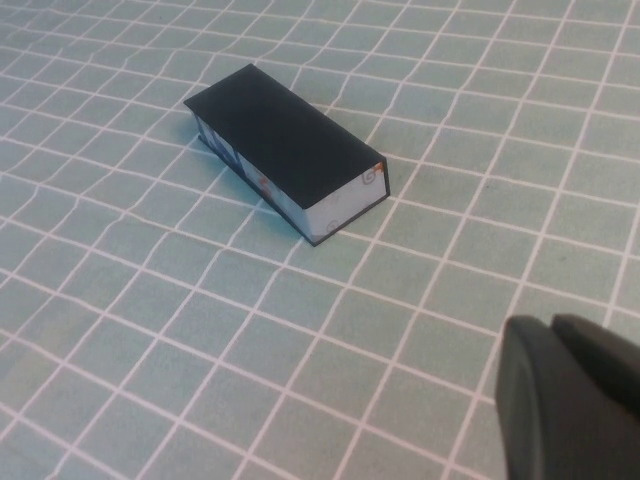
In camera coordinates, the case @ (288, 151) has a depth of 43.0 cm.
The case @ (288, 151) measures 7.6 cm across.
